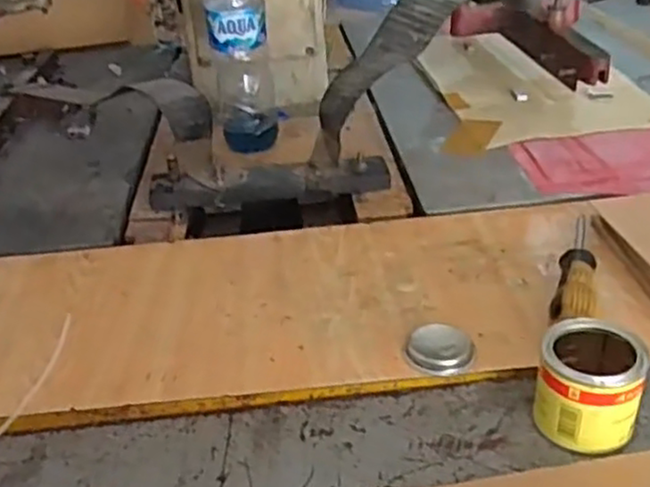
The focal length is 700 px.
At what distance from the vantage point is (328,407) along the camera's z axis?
0.46 m

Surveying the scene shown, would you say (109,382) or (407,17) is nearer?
(109,382)

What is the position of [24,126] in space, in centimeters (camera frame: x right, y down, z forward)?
(-40.8, -15.9, 93.8)

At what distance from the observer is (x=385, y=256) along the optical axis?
1.971 ft

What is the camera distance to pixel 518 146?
783mm

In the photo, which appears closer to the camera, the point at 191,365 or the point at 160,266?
the point at 191,365

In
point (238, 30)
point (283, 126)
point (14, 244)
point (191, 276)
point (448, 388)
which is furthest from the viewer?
point (283, 126)

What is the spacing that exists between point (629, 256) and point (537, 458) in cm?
22.2

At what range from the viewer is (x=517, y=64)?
1017 millimetres

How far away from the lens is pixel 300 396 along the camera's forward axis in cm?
46.9

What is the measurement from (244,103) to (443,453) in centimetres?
53.1

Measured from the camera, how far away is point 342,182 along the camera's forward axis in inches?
27.83

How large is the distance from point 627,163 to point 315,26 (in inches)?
16.21

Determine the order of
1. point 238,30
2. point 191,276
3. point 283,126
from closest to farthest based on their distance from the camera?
1. point 191,276
2. point 238,30
3. point 283,126

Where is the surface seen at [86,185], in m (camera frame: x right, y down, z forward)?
(-0.261, -0.064, 0.759)

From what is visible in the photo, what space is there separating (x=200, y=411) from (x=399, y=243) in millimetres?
242

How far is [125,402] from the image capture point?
467mm

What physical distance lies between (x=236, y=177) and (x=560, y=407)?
1.342 feet

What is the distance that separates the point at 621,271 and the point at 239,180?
0.36 meters

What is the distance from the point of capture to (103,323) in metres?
0.54

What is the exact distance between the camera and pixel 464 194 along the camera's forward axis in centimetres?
69.9

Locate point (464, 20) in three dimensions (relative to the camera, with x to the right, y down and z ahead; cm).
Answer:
(18.6, -29.8, 96.5)

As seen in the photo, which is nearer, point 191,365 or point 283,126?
point 191,365
